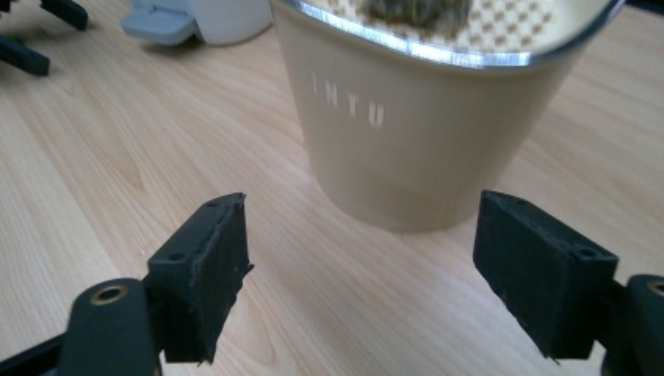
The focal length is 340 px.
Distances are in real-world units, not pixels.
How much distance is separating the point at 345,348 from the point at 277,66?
0.807 ft

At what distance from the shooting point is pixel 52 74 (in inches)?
12.62

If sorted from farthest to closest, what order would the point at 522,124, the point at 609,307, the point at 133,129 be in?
the point at 133,129, the point at 522,124, the point at 609,307

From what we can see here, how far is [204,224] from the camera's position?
0.081 meters

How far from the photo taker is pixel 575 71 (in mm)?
294

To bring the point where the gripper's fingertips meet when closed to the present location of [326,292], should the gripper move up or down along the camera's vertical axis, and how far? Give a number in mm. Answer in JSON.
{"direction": "down", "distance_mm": 50}

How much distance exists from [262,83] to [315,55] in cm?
17.6

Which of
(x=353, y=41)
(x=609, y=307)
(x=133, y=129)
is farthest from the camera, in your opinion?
(x=133, y=129)

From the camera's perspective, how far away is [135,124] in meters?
0.277

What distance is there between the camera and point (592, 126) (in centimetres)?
25.8

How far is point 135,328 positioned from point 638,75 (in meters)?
0.393

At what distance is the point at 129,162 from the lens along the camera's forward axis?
0.832ft

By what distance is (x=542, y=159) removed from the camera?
0.242 m

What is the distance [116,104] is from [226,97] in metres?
0.096

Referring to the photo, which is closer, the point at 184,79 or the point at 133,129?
the point at 133,129

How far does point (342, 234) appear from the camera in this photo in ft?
0.700

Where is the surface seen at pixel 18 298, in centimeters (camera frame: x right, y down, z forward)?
(-18.1, 6.4, 19.6)

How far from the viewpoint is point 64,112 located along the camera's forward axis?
29.0 centimetres

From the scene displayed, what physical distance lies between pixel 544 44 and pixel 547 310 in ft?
0.382

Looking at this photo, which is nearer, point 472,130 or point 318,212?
point 472,130

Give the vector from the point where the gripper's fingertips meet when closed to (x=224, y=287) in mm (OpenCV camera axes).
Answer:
(-34, 15, -31)

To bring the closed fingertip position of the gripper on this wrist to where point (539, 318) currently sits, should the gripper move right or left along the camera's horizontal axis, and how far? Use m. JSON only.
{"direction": "right", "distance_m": 0.038}

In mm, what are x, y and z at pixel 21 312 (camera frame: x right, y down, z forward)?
(-176, 70, 192)

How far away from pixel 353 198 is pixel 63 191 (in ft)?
0.679

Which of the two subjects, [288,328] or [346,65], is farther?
[288,328]

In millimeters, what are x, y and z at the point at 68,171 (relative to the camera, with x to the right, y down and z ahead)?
(-195, -13, 251)

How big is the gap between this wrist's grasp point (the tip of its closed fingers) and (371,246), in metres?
0.100
